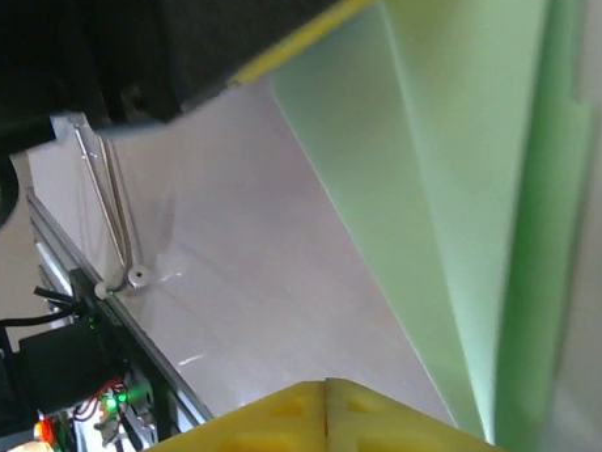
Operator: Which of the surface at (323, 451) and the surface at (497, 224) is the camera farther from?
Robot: surface at (497, 224)
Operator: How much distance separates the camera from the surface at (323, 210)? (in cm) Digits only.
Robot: 16
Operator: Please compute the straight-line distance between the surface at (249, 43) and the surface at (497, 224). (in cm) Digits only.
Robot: 7
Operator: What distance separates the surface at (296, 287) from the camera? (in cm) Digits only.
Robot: 19
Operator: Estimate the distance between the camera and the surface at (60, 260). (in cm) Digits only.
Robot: 55
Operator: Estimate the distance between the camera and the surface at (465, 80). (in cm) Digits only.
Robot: 11
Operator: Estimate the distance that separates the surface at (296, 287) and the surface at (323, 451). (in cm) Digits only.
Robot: 12
